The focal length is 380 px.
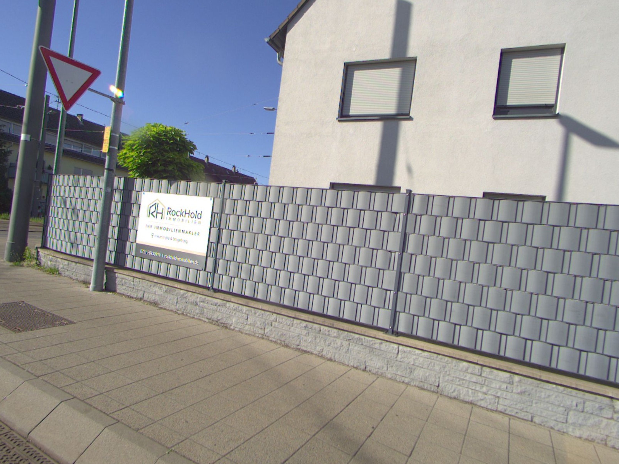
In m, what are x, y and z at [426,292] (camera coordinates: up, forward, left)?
(-0.59, 3.88, -1.17)

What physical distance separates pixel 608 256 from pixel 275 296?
10.8ft

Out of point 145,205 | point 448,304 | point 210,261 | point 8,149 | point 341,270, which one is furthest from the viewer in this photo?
point 8,149

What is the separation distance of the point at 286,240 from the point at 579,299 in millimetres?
2959

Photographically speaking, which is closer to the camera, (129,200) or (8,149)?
(129,200)

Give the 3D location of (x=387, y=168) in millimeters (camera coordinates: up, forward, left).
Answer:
(1452, 9102, -1830)

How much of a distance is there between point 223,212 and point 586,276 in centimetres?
405

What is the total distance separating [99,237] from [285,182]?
203 inches

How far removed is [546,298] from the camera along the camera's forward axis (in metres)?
3.43

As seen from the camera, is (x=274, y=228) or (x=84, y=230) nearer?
(x=274, y=228)

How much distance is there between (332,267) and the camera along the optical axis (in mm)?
4402

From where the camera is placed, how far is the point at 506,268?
358 cm

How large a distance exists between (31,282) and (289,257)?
4540 mm

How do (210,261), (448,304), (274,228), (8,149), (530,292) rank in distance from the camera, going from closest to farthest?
(530,292) < (448,304) < (274,228) < (210,261) < (8,149)

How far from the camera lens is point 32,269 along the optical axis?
23.6ft

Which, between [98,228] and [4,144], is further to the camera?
[4,144]

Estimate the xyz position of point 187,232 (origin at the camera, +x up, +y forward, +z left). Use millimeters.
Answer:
(-3, 5498, 1779)

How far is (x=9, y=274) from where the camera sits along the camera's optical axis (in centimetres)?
651

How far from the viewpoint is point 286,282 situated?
465cm

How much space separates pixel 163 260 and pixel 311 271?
2474 mm

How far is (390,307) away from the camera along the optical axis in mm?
4041

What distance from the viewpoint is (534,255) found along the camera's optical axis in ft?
11.5

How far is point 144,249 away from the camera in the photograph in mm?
5850
